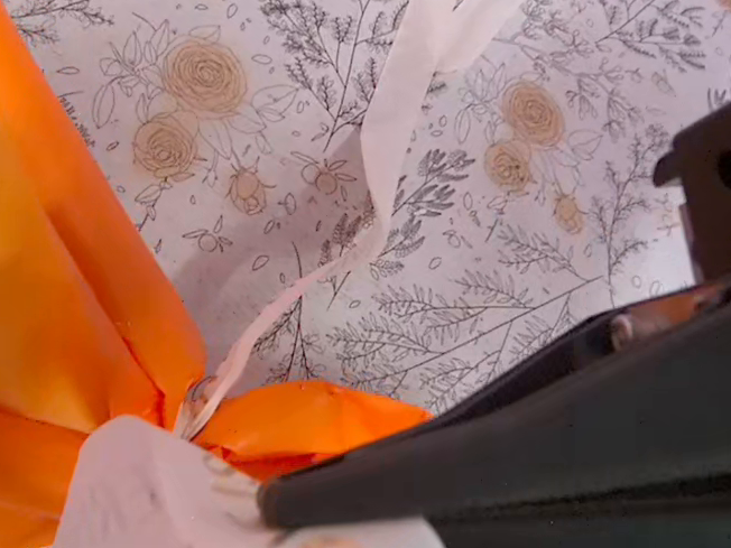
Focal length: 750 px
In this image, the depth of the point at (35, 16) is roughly 12.2 inches.
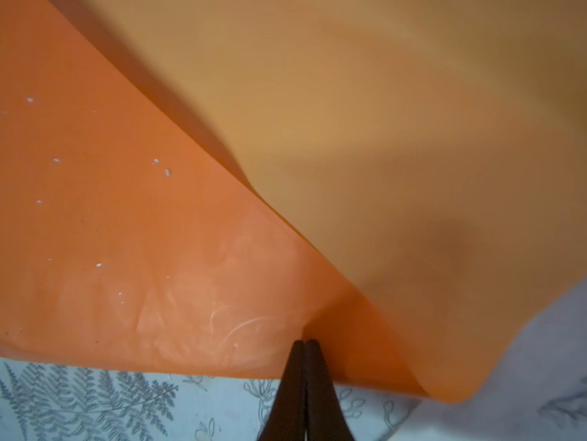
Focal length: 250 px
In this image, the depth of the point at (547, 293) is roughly 2.7 inches.
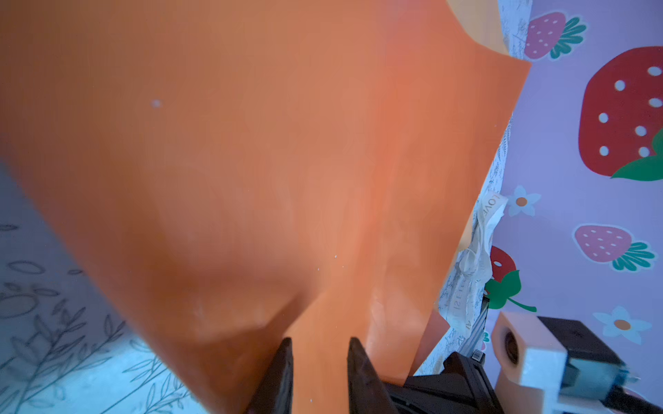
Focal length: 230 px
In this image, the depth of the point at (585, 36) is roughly 15.0 inches.
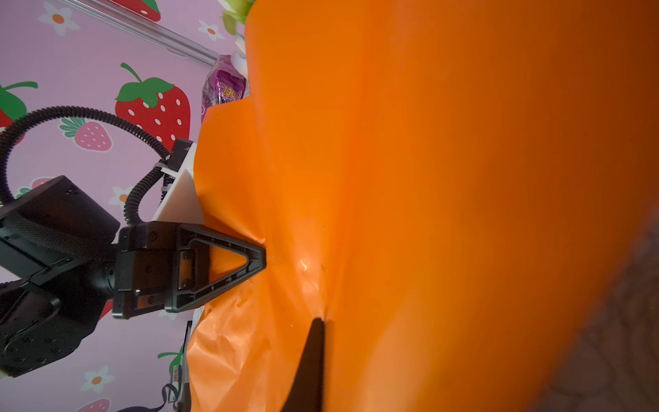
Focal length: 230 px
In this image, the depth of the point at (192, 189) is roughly 8.3 inches.
